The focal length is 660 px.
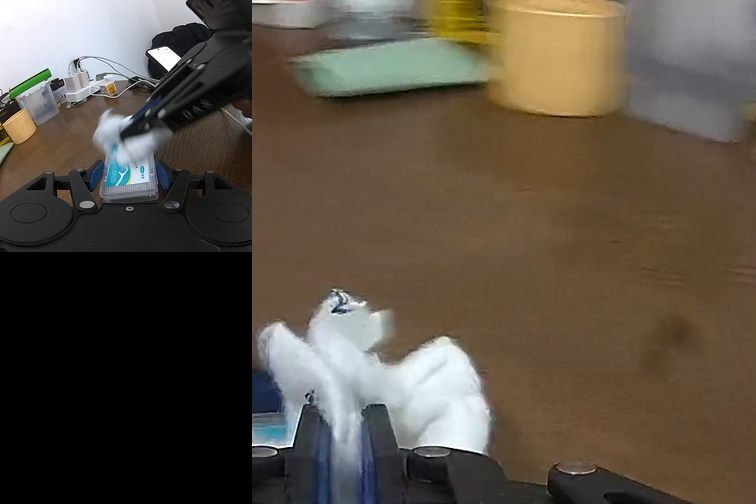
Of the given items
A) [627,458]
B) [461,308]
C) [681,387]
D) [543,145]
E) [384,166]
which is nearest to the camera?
[627,458]

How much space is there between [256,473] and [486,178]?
0.30 m

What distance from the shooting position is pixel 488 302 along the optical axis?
11.12 inches

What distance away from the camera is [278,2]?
65.0 cm

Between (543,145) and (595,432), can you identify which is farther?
(543,145)

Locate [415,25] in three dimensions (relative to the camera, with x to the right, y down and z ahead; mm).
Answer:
(-86, -237, 660)

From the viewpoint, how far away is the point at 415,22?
66.8cm

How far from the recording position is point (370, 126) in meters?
0.43

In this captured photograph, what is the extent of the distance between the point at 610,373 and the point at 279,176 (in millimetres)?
225

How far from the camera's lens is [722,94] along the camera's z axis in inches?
17.24

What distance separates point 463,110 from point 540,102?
2.22 inches

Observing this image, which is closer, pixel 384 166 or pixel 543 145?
pixel 384 166

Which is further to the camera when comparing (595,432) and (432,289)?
(432,289)

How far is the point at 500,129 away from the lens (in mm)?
443

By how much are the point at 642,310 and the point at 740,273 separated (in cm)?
6.9

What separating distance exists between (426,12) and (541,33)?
0.29 meters

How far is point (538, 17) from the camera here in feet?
1.43

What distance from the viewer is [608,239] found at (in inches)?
13.15

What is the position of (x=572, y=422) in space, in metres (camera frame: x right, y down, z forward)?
(0.026, 0.059, 0.227)

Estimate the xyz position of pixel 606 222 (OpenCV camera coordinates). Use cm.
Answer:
(5.4, -1.6, 34.7)

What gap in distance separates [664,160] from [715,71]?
7.8 cm

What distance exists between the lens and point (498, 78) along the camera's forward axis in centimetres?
48.6

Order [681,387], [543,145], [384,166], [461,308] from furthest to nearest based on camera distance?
[543,145], [384,166], [461,308], [681,387]
